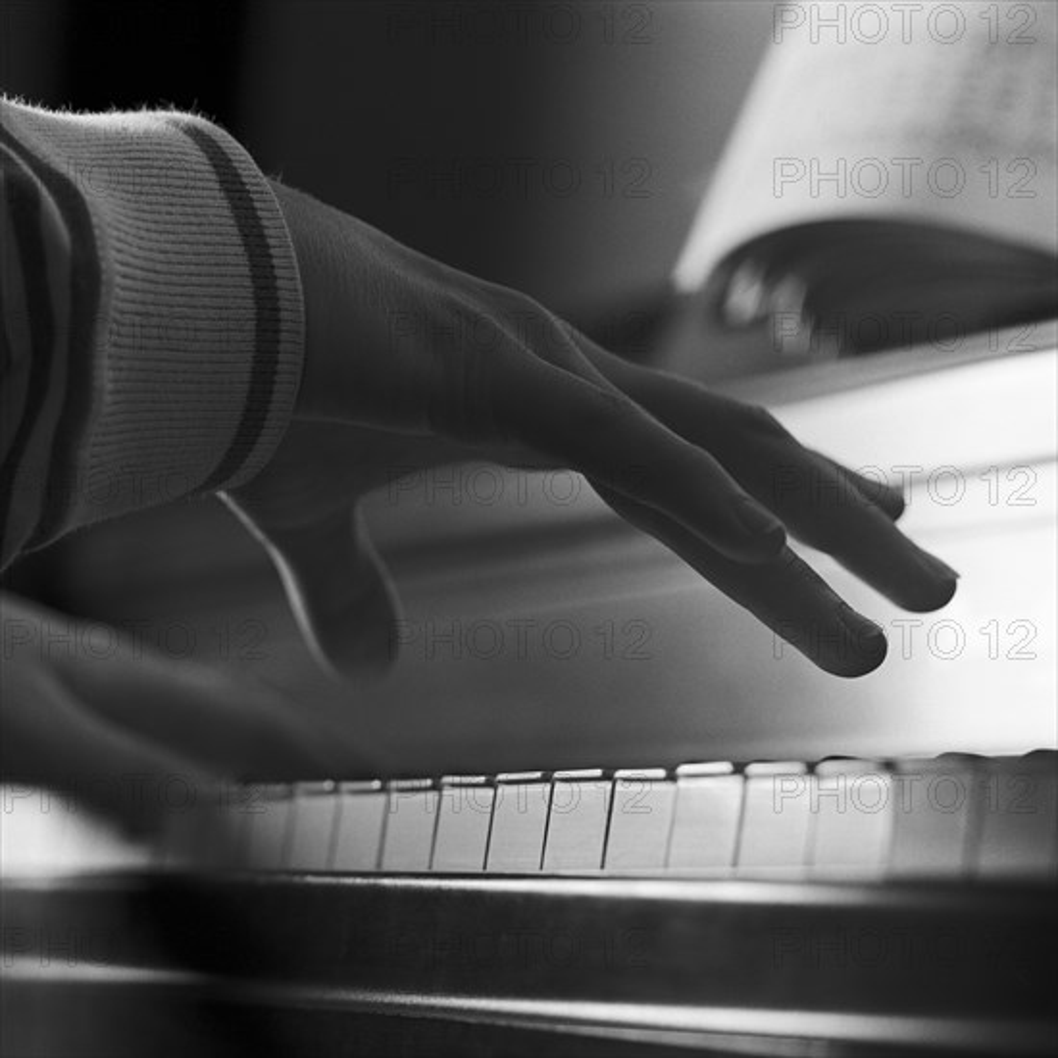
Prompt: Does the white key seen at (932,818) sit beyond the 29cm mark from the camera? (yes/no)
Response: Yes

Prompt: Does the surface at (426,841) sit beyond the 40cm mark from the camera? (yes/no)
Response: Yes

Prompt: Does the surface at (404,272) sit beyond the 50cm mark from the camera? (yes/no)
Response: Yes

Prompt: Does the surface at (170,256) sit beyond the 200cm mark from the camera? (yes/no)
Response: No

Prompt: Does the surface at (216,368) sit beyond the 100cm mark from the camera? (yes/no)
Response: No

